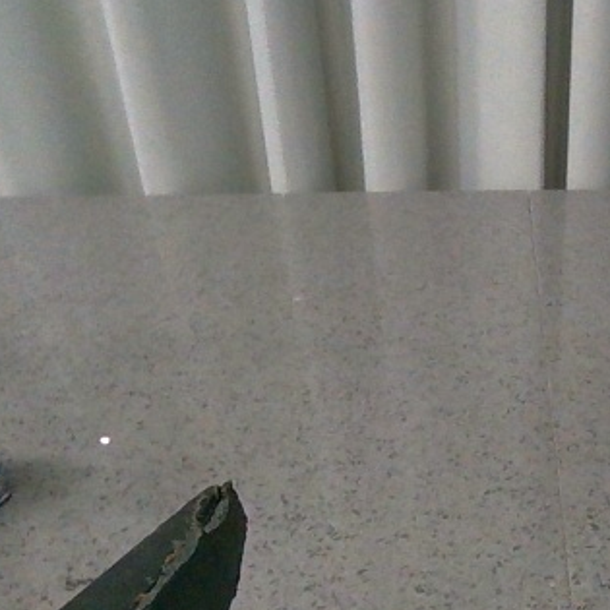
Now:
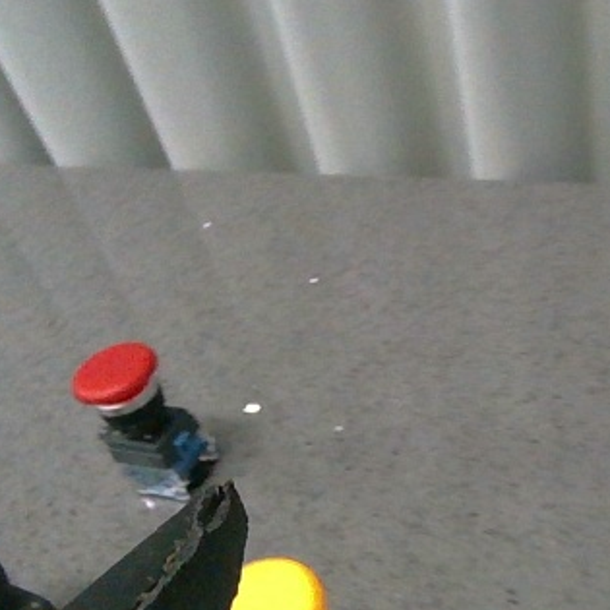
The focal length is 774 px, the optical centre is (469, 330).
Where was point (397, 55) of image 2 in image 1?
[63, 81]
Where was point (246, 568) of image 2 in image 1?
out of view
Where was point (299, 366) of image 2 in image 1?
out of view
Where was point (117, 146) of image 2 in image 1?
out of view
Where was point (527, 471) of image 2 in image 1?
[162, 354]
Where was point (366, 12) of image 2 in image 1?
[30, 40]
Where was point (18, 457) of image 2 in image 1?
out of view
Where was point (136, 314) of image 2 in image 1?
out of view
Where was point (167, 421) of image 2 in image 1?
out of view
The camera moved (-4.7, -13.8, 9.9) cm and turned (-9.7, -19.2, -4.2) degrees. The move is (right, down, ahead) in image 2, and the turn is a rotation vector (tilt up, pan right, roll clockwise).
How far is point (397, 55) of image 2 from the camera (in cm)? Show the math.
Match in image 1: (63, 81)
Lens distortion: small
With the camera's turn undone = (63, 81) rotated by (9.7, 19.2, 4.2) degrees = (360, -58)
Shift in y = -58 - 55 = -113 px
Pixels from centre = -58 - 330 = -388 px
Depth = (focal length * move down - pixels from centre * move ahead) / shift = (774 * (-13.8) - (-388) * 9.9) / (-113) = (-10681.2 - (-3841.2)) / (-113) = -6840 / (-113) = 60.5 cm
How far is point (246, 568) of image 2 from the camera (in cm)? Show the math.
Match in image 1: out of view, so can't triangulate
Depth by eye: about 25.4 cm
